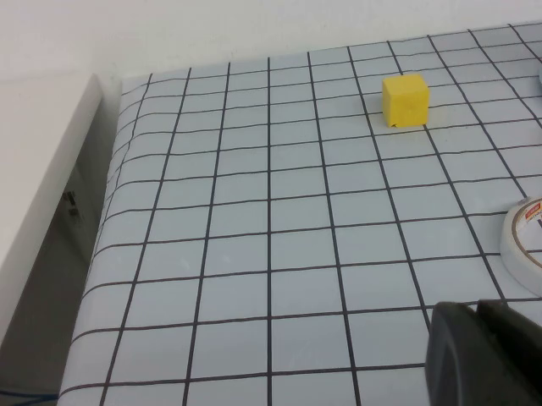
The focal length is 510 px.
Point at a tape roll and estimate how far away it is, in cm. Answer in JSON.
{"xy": [527, 244], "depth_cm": 35.4}
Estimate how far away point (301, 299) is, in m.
0.34
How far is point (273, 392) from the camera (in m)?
0.29
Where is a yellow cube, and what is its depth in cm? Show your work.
Pixel: (404, 100)
Edges: (405, 74), (405, 127)
Apparent size = 127 − 74 = 53 px
Real size ≈ 4.9 cm
Depth = focal length × real size ÷ apparent size = 510 × 4.9 ÷ 53 = 47.2 cm
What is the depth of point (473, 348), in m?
0.09
